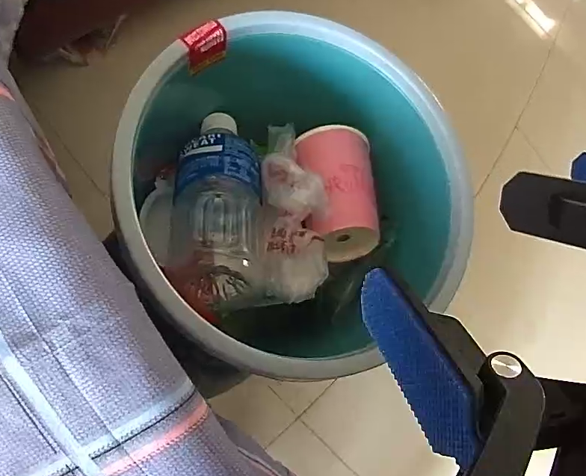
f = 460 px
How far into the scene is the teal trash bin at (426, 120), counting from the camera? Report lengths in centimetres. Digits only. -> 31.3
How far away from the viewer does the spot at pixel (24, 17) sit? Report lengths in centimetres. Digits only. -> 42.7
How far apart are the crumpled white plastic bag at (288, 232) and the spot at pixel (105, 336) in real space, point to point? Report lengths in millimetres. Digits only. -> 159
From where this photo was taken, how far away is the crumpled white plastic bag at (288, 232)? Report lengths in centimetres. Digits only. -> 29.5
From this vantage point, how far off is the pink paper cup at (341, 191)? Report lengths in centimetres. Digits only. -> 32.4
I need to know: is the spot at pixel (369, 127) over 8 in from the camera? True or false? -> true
